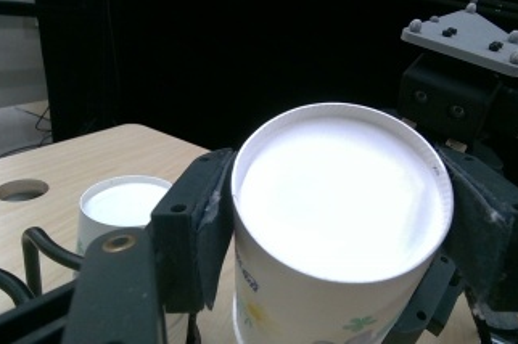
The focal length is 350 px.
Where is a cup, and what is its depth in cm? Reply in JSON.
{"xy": [340, 182], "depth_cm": 8.6}
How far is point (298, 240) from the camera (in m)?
0.08
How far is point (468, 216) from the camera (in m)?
0.08
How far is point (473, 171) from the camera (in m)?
0.08
